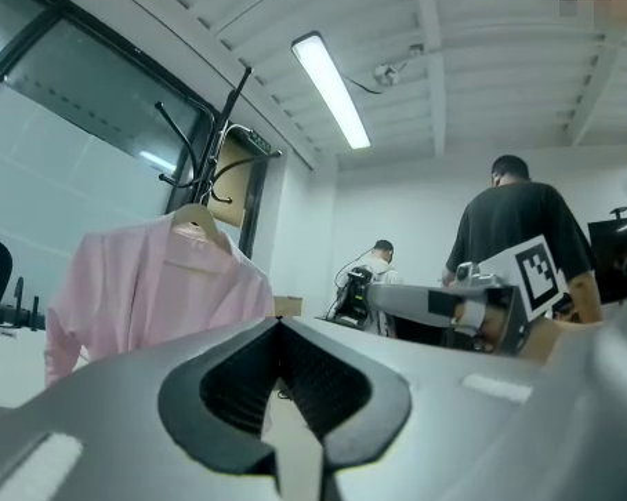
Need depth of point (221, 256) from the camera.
0.453 meters.
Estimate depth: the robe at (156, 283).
0.355 meters.
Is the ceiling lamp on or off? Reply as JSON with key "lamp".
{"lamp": "on"}
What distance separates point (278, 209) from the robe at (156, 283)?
1.847 meters.
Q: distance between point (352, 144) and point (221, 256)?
1.819 meters.
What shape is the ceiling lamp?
A long, thin rectangle
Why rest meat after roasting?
Resting lets the juices settle back through the meat so it stays moist when cut.
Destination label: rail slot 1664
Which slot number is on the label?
Slot 1664
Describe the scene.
A gripper's grey jaws fill the foreground of a white-walled room, with a pink garment on a hanger hung from a dark coat stand at the left. Two people with dark hair face away in the background, one in a black top and one wearing something dark on their back. A second gripper-like device with a black-and-white marker is at the right.
